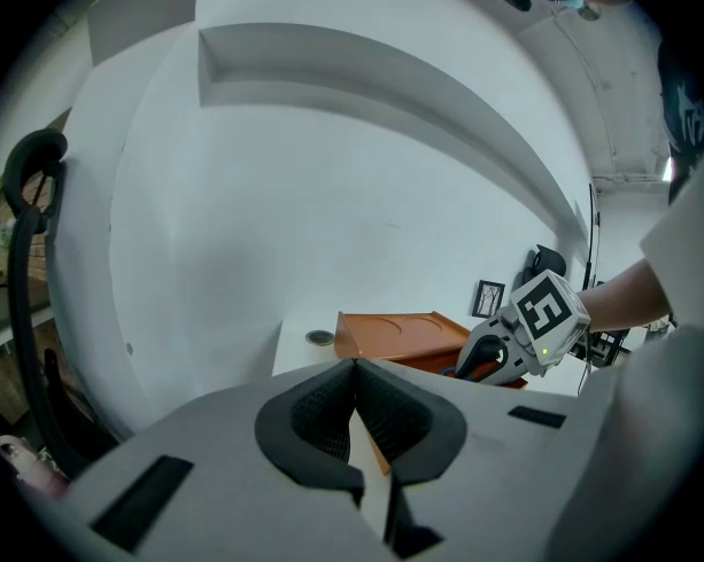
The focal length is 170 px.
The camera's distance to the point at x=446, y=182 is greater than its distance to the point at x=345, y=185 by 8.0 cm.
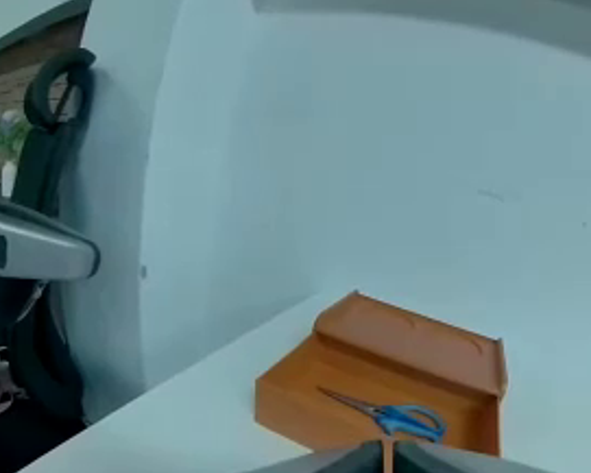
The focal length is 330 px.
The camera's distance to the point at x=559, y=249 is greater than its distance to the point at x=356, y=338 by 6.6 cm.
